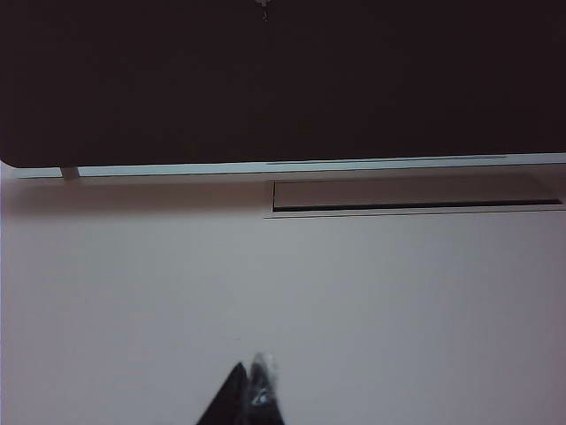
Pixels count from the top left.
How much distance separates the camera from pixel (90,176)?
A) 116.2 cm B) 63.0 cm
Answer: B
How much distance separates the camera from pixel (418,297)?
A) 20.4 cm B) 36.7 cm
Answer: B
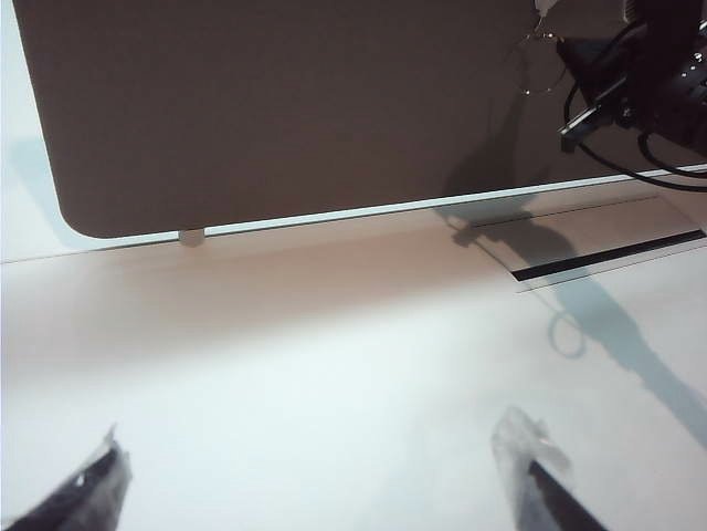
How much distance separates the camera from pixel (54,123)?
A) 34.3 cm B) 5.5 cm C) 18.6 cm D) 10.1 cm
Answer: A
How much distance separates the camera from pixel (414,347)?
A) 45.4 cm B) 84.7 cm
Answer: A
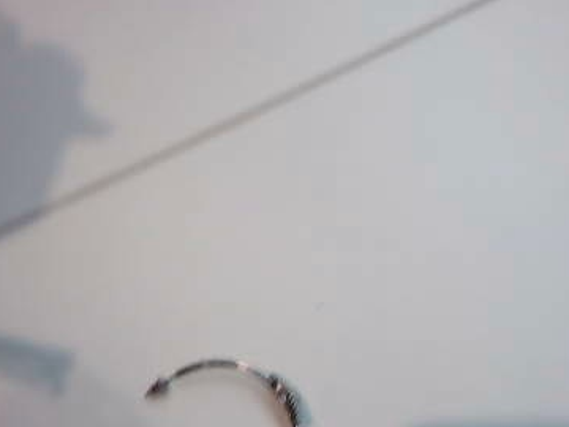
How much distance separates the camera from pixel (301,331)?
A) 14.3 cm B) 31.0 cm C) 21.0 cm D) 9.7 cm
Answer: C
How much distance separates the camera from pixel (247,24)?
A) 133.5 cm B) 27.8 cm C) 292.5 cm D) 60.9 cm
Answer: B
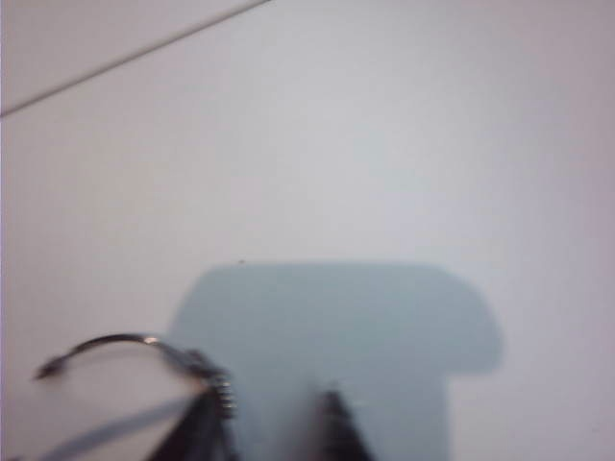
How much distance separates the camera from pixel (392,277)?
A) 10.7 cm B) 6.7 cm
Answer: A
How much distance separates the camera from pixel (424,218)?
A) 7.2 cm B) 11.2 cm C) 17.5 cm
Answer: B
